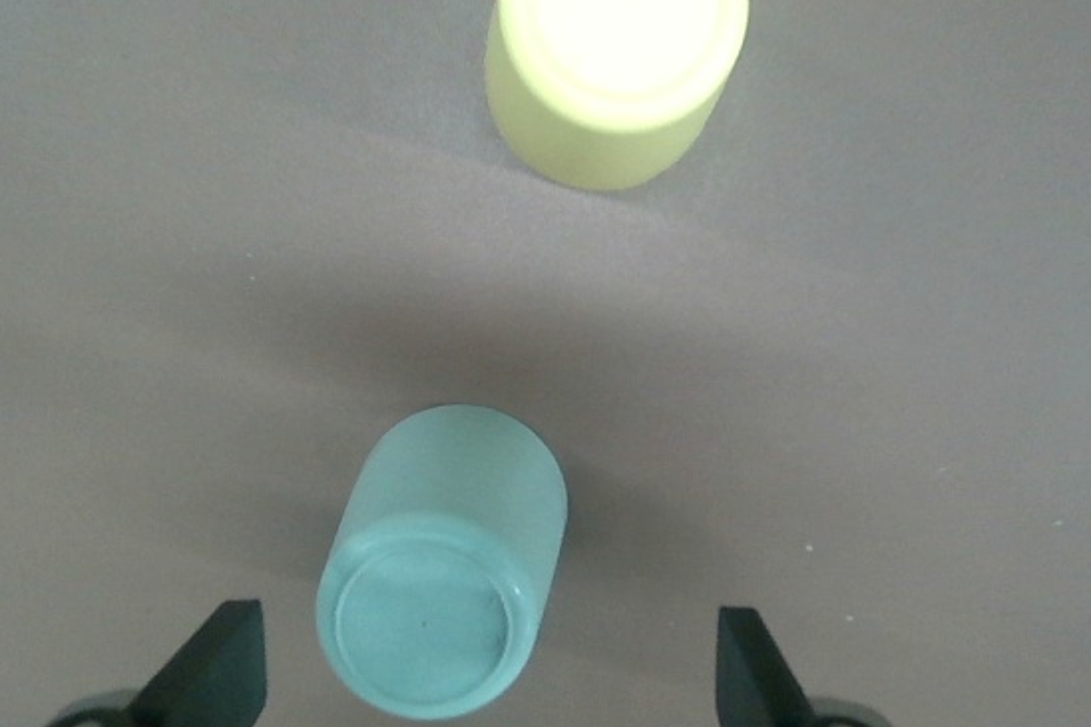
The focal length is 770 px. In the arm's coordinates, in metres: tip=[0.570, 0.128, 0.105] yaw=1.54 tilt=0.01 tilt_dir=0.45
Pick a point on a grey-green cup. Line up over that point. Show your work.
Grey-green cup: pixel (444, 590)
Where the gripper would land: (503, 572)
Gap right in the picture ≈ -0.015 m
Gap up in the picture ≈ -0.004 m
Picture right, in the arm's axes = (cos(yaw), sin(yaw)) = (cos(1.54), sin(1.54)) = (0.031, 1.000)
Picture up, in the arm's axes = (-sin(yaw), cos(yaw)) = (-1.000, 0.031)
Move = gap right × picture right + gap up × picture up = -0.015 × (0.031, 1.000) + (-0.004) × (-1.000, 0.031) = (0.004, -0.015) m
New position = tip + move = (0.570, 0.128) + (0.004, -0.015) = (0.574, 0.113) m
Distance to move = √(0.004² + (-0.015)²) = 0.016 m
Lined up to begin with (within 0.02 m)? 0.016 < 0.02, so yes
